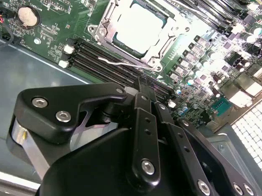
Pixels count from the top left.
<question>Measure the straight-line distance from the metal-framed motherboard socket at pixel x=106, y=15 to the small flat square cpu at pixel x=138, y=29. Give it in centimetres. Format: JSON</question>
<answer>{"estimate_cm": 3.7}</answer>
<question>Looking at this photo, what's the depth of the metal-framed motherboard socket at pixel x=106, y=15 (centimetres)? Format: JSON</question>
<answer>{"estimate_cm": 17.5}</answer>
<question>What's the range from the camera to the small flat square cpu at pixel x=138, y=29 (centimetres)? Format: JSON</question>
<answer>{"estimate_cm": 18.2}</answer>
